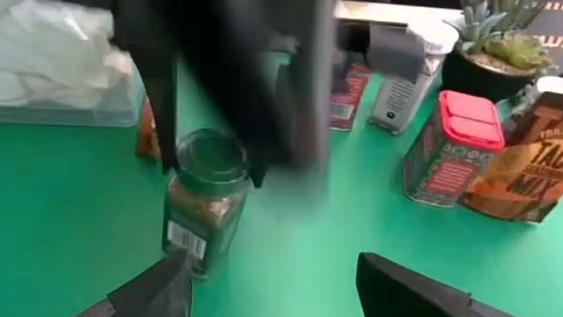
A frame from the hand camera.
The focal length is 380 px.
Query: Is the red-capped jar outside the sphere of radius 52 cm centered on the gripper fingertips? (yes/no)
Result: No
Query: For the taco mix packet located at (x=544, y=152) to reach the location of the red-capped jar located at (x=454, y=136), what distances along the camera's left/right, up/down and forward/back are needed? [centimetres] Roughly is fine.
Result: 7 cm left, then 1 cm up, then 1 cm forward
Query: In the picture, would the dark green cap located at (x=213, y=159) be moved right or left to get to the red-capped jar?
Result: Right
